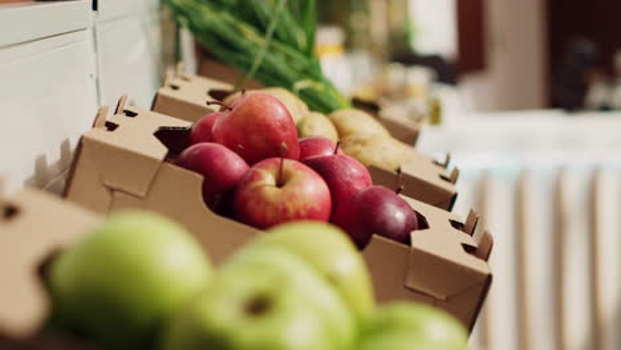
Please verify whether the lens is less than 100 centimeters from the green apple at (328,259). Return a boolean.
true
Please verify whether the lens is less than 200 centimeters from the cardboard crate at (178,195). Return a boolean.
true
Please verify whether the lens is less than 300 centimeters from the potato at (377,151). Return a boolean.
true
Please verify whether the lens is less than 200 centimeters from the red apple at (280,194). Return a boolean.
true
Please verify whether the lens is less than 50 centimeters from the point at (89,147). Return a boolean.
false
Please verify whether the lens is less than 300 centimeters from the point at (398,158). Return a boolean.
true
